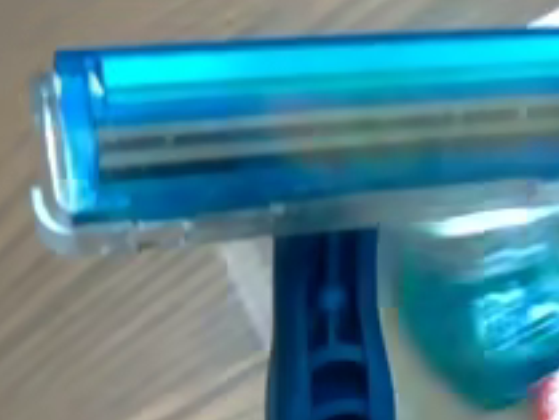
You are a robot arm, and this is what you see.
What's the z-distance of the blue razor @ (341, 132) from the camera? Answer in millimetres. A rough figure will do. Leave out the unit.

61

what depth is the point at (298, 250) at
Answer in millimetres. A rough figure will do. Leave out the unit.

70

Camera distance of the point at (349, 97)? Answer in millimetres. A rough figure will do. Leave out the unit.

61

